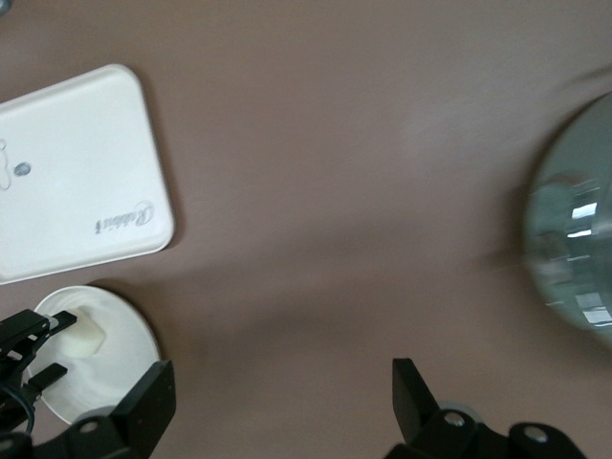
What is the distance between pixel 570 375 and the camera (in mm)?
358

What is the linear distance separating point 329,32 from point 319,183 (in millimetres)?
148

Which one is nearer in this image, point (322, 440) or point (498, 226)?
point (498, 226)

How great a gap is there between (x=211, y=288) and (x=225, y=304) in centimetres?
2.5

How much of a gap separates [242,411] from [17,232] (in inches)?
14.57

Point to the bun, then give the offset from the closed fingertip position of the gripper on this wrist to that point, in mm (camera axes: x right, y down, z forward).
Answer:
[85, 336], offset (-268, 72, 294)

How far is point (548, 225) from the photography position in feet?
0.948

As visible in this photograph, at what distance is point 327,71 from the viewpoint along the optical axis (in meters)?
0.370

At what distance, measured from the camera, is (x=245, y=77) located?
389 millimetres

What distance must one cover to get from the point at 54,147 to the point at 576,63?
561mm

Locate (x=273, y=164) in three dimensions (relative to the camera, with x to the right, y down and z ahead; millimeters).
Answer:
(-37, -70, 395)

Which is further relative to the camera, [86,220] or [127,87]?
[86,220]

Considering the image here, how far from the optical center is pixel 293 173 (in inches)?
15.42

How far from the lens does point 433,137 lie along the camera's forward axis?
357 mm

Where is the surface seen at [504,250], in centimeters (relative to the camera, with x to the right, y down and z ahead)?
(19.0, 1.8, 35.6)

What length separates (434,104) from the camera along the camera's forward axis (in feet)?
1.156

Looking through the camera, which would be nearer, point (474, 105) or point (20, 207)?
point (474, 105)

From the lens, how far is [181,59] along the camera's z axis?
1.317ft
